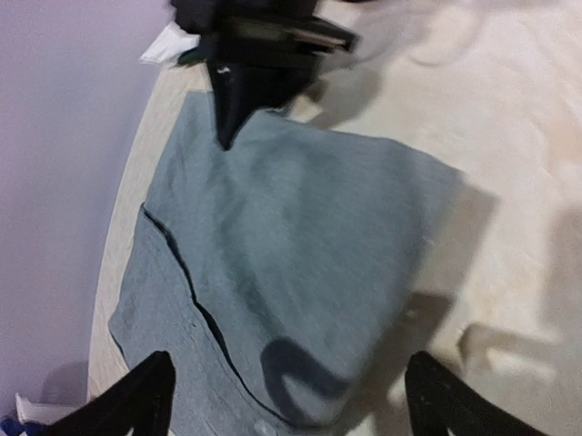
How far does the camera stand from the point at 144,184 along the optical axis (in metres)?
0.376

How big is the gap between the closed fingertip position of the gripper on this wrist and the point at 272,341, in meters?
0.105

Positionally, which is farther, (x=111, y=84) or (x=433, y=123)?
(x=111, y=84)

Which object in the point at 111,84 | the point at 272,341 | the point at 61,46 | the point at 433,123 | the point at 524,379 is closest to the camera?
the point at 524,379

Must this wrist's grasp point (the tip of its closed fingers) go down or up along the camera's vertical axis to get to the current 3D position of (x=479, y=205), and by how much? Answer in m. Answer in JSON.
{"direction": "up", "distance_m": 0.056}

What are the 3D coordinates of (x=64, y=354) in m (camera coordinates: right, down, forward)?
(-0.424, 0.267, 0.436)

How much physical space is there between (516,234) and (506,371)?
67mm

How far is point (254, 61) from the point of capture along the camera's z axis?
5.51 inches

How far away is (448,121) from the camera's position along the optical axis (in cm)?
15.3

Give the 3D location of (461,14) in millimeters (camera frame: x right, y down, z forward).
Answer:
(113, -130, 152)

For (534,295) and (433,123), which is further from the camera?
(433,123)

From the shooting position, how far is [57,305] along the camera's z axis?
41.9 cm

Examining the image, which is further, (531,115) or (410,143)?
(410,143)

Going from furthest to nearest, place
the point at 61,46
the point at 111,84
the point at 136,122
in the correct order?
the point at 136,122, the point at 111,84, the point at 61,46

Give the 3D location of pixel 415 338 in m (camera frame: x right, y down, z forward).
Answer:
(0.066, 0.065, 0.144)

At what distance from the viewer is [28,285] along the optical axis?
0.375 m

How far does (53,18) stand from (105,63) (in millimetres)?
120

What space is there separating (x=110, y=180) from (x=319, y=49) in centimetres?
43.0

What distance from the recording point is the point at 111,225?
0.437 m

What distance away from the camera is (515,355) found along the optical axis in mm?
109

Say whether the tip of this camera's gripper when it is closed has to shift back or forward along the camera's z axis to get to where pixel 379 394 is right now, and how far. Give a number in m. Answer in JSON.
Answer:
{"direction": "forward", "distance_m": 0.055}

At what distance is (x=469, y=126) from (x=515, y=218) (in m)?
0.055

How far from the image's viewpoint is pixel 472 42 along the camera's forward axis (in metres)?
0.147

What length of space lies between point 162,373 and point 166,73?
0.449 meters

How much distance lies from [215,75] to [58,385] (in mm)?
645

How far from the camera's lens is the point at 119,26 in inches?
15.16

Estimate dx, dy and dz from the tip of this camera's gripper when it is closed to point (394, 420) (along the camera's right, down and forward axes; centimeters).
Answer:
(5.8, 6.2, 4.5)
